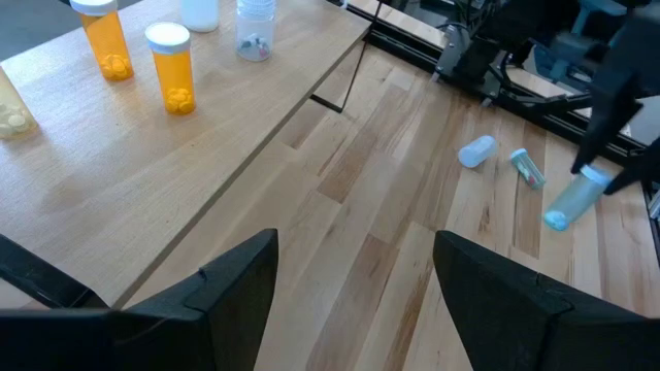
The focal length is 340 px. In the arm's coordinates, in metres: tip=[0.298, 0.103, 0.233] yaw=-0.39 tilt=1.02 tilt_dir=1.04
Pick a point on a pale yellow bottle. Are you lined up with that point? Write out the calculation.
Pale yellow bottle: pixel (17, 120)
Spot straight below the gripper: below the image
Offset right in the image ≈ -0.195 m
Offset up in the image ≈ 0.110 m
Image right, in the arm's axes = (cos(yaw), sin(yaw)) = (cos(-0.39), sin(-0.39)) = (0.925, -0.380)
Image up, in the arm's axes = (-sin(yaw), cos(yaw)) = (0.380, 0.925)
Move = offset right × image right + offset up × image up = -0.195 × (0.925, -0.380) + 0.110 × (0.380, 0.925) = (-0.139, 0.176) m
Target = tip + move = (0.298, 0.103) + (-0.139, 0.176) = (0.159, 0.279) m
Length of the move = √((-0.139)² + 0.176²) = 0.224 m
Lined up (within 0.02 m)? 0.224 ≥ 0.02, so no
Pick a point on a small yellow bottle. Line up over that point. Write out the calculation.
Small yellow bottle: pixel (168, 35)
Spot straight below the gripper: below the image
Offset right in the image ≈ -0.109 m
Offset up in the image ≈ 0.155 m
Image right, in the arm's axes = (cos(yaw), sin(yaw)) = (cos(-0.39), sin(-0.39)) = (0.925, -0.380)
Image up, in the arm's axes = (-sin(yaw), cos(yaw)) = (0.380, 0.925)
Move = offset right × image right + offset up × image up = -0.109 × (0.925, -0.380) + 0.155 × (0.380, 0.925) = (-0.042, 0.185) m
Target = tip + move = (0.298, 0.103) + (-0.042, 0.185) = (0.256, 0.288) m
Length of the move = √((-0.042)² + 0.185²) = 0.190 m
Lined up to begin with (within 0.02 m)? 0.190 ≥ 0.02, so no
